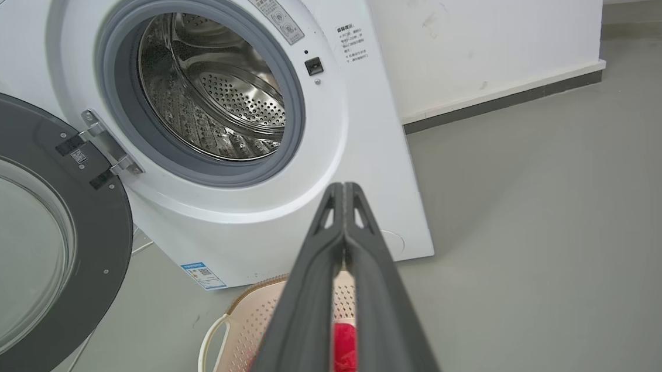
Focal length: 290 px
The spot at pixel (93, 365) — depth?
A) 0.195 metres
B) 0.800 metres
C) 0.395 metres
B
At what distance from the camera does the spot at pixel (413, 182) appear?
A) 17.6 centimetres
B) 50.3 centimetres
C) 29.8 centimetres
B
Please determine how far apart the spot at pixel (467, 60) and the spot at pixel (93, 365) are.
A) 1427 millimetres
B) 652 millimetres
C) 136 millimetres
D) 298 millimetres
A
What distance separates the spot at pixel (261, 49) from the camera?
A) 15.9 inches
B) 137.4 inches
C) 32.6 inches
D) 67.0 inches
A
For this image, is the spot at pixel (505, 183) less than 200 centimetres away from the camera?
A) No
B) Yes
B
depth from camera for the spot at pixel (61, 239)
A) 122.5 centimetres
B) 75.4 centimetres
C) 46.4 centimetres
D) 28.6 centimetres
C
